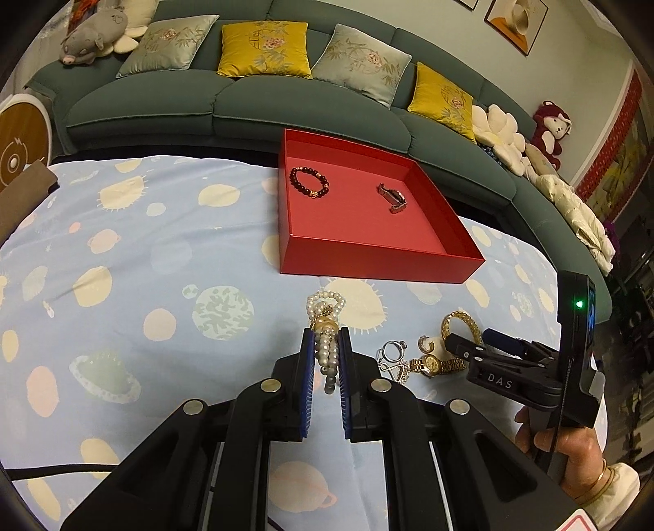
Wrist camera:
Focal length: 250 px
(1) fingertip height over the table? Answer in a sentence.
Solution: The tips are 68 mm up.
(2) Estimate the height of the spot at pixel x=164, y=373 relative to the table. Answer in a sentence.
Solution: It's 0 mm up.
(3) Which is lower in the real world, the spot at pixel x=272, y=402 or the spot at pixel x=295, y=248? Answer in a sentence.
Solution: The spot at pixel x=295, y=248 is lower.
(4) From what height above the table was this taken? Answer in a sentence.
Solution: The camera is at 186 mm.
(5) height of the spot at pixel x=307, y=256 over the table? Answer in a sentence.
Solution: It's 27 mm up.
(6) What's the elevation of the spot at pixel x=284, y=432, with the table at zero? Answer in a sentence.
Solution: It's 109 mm up.
